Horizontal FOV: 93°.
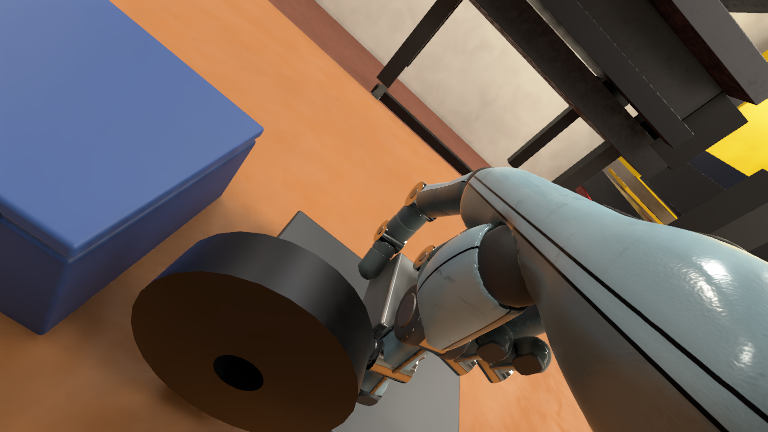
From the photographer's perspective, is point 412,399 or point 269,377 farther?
point 412,399

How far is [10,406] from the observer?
0.465 feet

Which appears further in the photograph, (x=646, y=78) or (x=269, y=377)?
(x=646, y=78)

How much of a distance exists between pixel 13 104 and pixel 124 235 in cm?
6.3

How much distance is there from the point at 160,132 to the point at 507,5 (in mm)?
1808

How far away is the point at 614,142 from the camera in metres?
1.807

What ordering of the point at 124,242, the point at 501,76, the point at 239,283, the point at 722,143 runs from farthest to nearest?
1. the point at 501,76
2. the point at 722,143
3. the point at 124,242
4. the point at 239,283

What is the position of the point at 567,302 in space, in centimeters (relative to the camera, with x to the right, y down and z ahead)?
(3.5, 1.7, 7.0)

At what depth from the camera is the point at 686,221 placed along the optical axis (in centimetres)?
63.7

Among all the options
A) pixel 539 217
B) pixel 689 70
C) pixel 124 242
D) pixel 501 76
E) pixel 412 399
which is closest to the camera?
pixel 539 217

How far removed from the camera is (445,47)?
13.851 feet

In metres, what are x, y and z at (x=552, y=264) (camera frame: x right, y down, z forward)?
(0.037, 0.011, 0.080)

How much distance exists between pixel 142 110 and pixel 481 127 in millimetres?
4725

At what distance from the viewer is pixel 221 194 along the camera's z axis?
273 millimetres

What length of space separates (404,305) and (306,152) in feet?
0.952

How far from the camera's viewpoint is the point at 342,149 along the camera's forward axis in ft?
1.500

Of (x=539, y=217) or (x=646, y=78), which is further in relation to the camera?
(x=646, y=78)

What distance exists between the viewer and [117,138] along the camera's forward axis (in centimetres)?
16.4

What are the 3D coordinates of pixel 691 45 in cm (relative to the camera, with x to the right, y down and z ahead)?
(127.9, -70.9, 152.0)

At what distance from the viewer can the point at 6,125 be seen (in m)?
0.136

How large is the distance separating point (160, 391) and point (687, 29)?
198.3 centimetres

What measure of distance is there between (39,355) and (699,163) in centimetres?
315.6

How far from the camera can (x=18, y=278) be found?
141 mm
